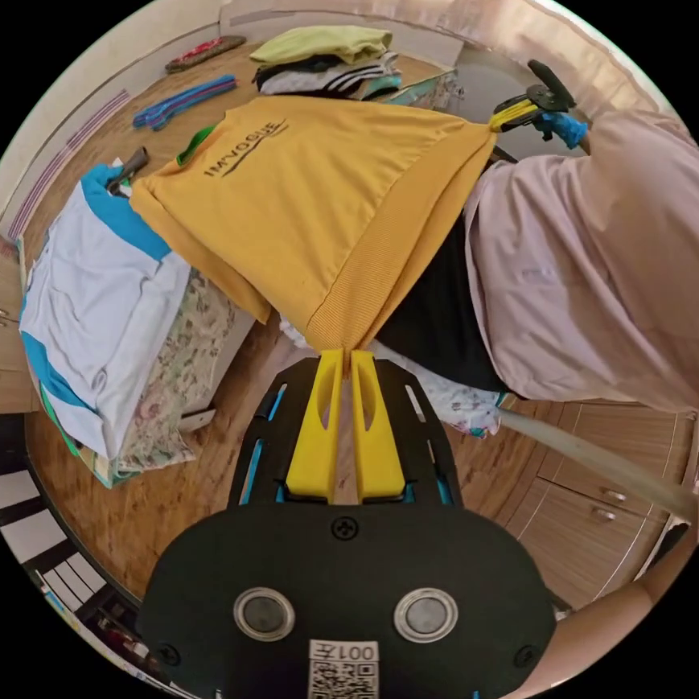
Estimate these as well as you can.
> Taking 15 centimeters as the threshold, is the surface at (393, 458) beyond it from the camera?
No
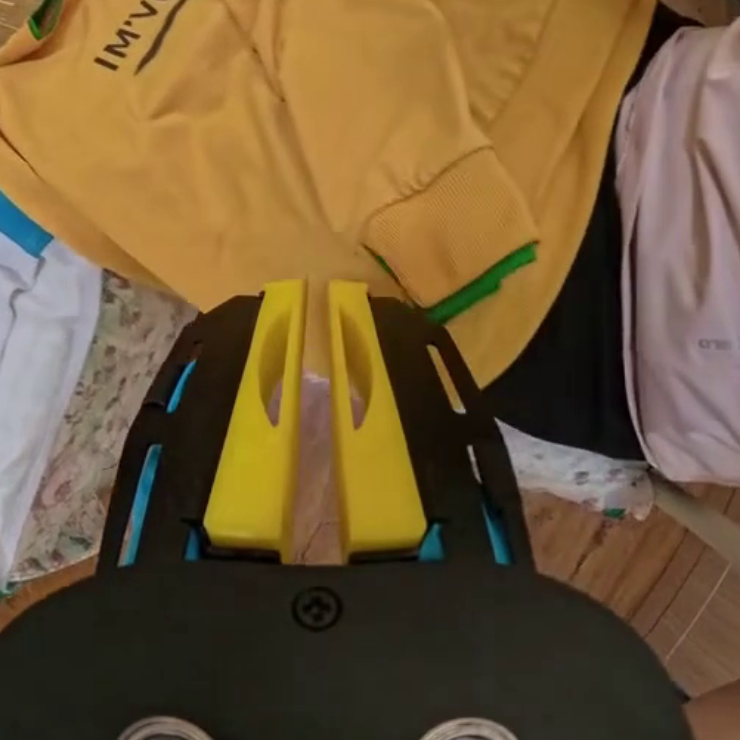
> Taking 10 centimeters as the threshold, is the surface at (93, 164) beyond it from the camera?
Yes
